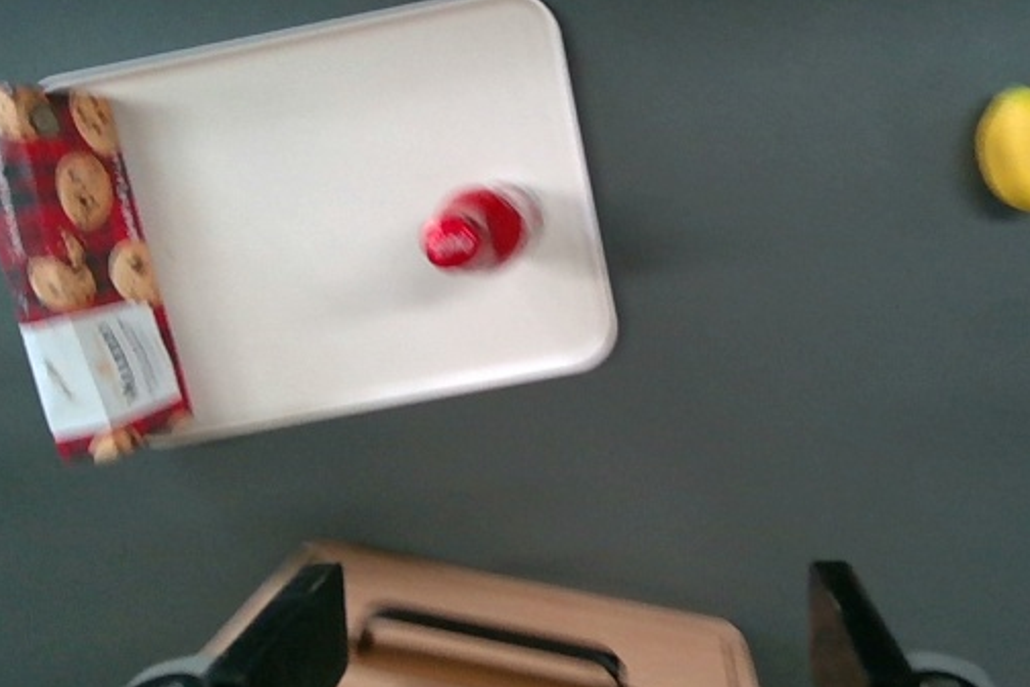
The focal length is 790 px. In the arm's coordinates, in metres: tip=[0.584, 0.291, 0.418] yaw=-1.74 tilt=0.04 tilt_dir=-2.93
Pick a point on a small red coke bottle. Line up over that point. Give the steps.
Small red coke bottle: at (479, 227)
Going straight down, the gripper lands at: (599, 288)
Gap right in the picture ≈ -0.064 m
Gap up in the picture ≈ 0.051 m
Picture right, in the arm's axes = (cos(yaw), sin(yaw)) = (cos(-1.74), sin(-1.74)) = (-0.168, -0.986)
Picture up, in the arm's axes = (-sin(yaw), cos(yaw)) = (0.986, -0.168)
Move = gap right × picture right + gap up × picture up = -0.064 × (-0.168, -0.986) + 0.051 × (0.986, -0.168) = (0.061, 0.055) m
Goal = tip + move = (0.584, 0.291) + (0.061, 0.055) = (0.645, 0.346) m
Length of the move = √(0.061² + 0.055²) = 0.082 m
Lined up already (within 0.02 m)? 0.082 ≥ 0.02, so no
